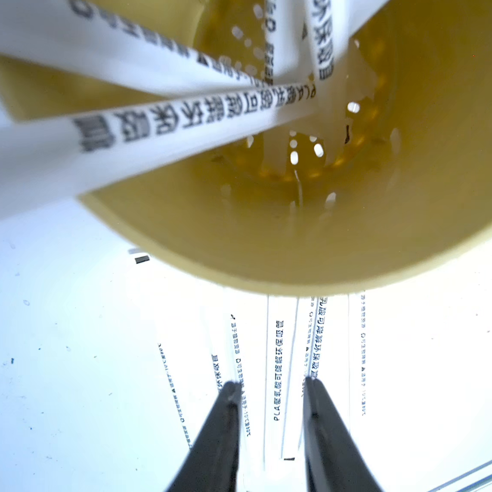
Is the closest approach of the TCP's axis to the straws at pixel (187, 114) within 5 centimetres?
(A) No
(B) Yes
(A)
